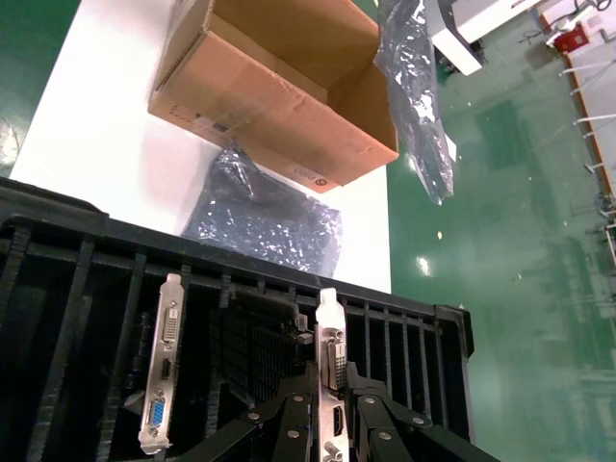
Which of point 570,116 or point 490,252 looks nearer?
point 490,252

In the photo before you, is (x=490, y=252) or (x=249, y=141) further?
(x=490, y=252)

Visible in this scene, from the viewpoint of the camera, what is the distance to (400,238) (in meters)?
2.16

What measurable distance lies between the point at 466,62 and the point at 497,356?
2.31 metres

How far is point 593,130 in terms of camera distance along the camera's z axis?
5.99 m

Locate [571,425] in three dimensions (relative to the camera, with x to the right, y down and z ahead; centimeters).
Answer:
(223.0, 164.5, 318.2)

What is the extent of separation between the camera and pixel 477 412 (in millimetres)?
2294

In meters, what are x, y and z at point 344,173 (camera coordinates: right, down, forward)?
(0.054, -0.095, 0.599)

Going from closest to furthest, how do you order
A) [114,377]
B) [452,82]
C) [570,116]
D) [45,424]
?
[45,424] → [114,377] → [452,82] → [570,116]

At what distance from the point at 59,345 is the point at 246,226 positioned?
285 millimetres

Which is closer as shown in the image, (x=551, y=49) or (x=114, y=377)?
(x=114, y=377)

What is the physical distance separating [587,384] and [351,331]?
4.44 meters

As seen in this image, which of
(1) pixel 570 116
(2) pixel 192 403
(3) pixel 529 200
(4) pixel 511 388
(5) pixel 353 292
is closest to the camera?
(2) pixel 192 403

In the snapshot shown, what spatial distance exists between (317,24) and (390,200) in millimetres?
1650

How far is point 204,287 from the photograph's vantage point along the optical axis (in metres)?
0.34

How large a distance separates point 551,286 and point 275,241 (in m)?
4.01

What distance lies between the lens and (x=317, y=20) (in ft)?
1.99

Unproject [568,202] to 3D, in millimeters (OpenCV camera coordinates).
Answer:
(3302, -394, 4770)

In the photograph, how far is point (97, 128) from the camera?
0.43 meters

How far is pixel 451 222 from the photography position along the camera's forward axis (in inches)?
103.76

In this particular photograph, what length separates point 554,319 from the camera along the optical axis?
11.648ft

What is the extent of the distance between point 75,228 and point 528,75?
6.07 metres

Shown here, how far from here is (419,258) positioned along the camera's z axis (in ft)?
7.34
